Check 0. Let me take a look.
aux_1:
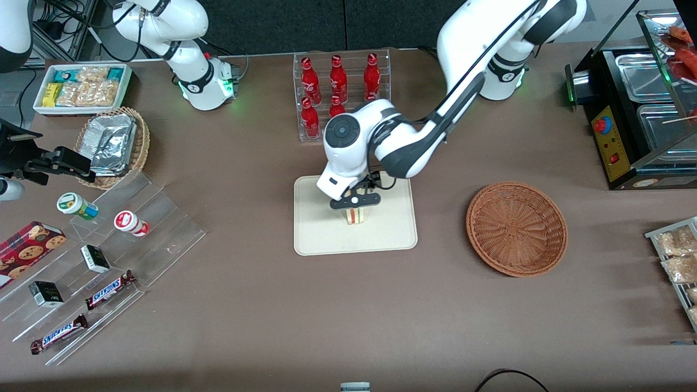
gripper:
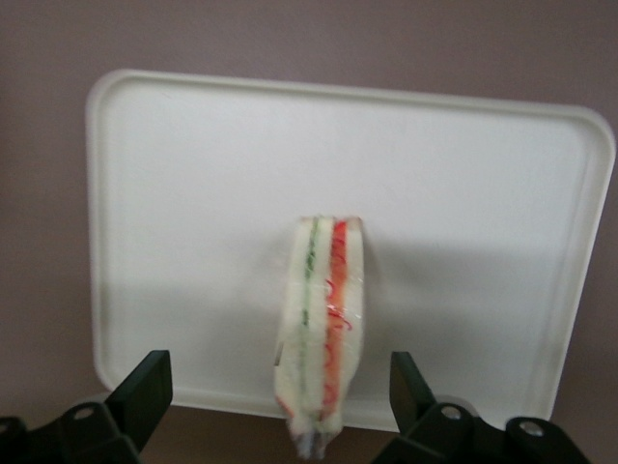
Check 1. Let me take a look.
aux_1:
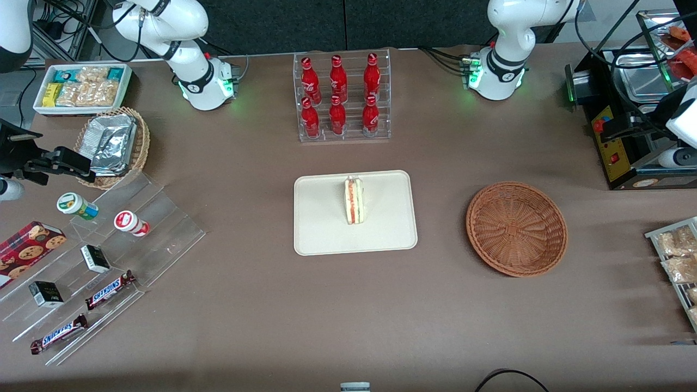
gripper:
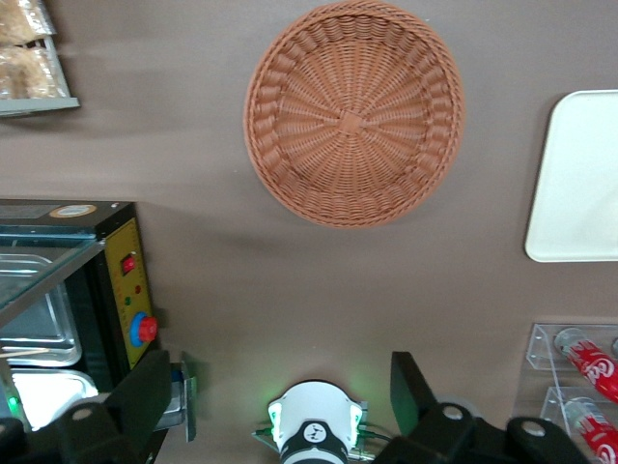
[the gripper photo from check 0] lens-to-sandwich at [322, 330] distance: 23.5 cm
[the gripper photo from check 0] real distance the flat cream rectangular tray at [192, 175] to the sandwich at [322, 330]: 15.4 cm
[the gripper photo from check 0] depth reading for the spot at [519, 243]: 28.1 cm
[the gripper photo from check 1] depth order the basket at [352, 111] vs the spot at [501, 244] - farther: The spot at [501, 244]
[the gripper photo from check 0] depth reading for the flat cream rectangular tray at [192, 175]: 28.8 cm
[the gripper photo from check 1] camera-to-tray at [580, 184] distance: 57.8 cm
